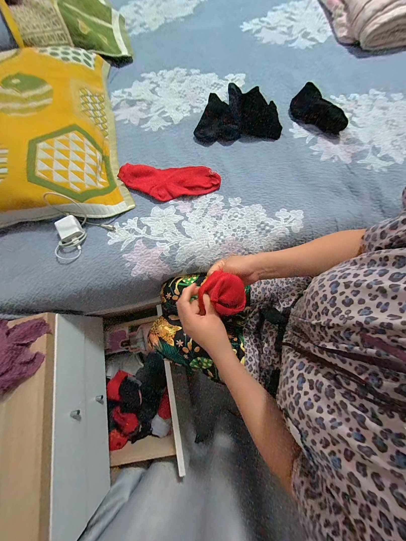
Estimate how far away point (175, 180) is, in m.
0.469
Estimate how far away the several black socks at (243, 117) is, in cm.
49.9
